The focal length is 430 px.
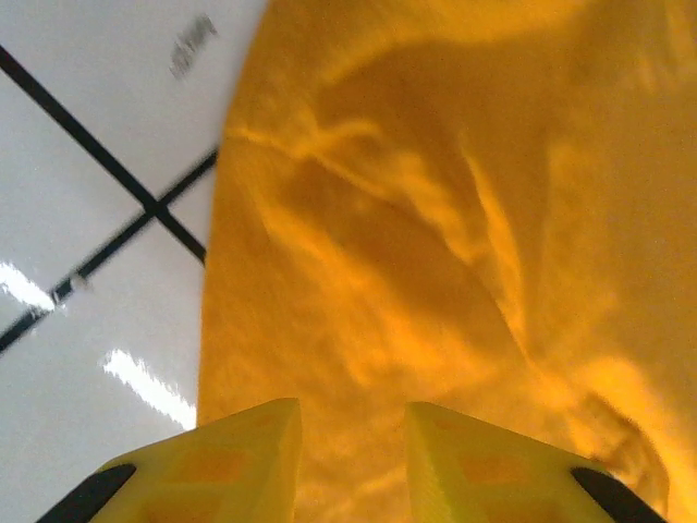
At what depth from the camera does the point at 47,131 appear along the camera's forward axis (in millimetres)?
106

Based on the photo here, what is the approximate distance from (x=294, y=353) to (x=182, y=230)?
0.167 ft

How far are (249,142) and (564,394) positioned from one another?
15.4 centimetres

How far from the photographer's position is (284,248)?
12.9 cm

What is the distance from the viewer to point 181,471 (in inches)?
2.53

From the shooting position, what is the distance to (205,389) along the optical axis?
0.132 meters

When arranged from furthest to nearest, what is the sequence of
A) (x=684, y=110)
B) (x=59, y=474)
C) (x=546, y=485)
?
(x=684, y=110) → (x=59, y=474) → (x=546, y=485)

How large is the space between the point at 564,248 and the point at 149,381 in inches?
5.84

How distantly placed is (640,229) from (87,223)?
0.190 meters

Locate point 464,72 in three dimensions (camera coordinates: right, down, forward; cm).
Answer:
(3.6, -5.9, 13.2)

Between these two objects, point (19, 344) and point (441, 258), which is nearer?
point (19, 344)

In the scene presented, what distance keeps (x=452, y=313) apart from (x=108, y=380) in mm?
111

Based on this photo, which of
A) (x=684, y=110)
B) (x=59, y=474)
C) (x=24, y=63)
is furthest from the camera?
(x=684, y=110)

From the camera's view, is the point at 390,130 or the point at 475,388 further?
the point at 475,388

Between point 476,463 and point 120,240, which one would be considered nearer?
point 476,463

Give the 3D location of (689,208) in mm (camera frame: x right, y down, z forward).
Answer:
(136, -22, 169)

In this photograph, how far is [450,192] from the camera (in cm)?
14.0

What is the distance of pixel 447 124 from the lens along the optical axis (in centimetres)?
13.4

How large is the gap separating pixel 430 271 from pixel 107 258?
9.8 centimetres

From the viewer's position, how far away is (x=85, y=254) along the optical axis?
11.5cm

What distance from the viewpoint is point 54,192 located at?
0.361 feet

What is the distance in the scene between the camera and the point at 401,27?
4.86 inches

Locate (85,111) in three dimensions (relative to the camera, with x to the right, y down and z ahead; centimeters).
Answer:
(-6.6, -3.8, 10.8)
